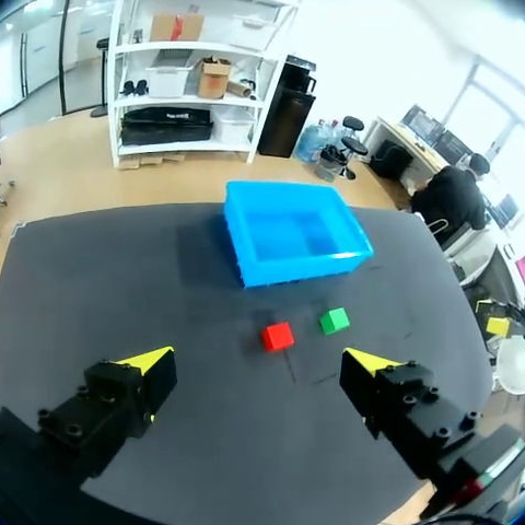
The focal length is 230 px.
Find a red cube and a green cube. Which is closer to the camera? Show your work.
Red cube: at (277, 336), depth ~ 28.4 cm
Green cube: at (336, 319), depth ~ 31.9 cm
Compare the depths: 28.4 < 31.9
Closer to the camera: red cube
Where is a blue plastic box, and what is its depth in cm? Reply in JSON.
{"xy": [294, 232], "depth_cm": 42.9}
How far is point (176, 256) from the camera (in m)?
0.34
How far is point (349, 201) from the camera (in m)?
1.89
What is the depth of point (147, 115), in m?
1.30
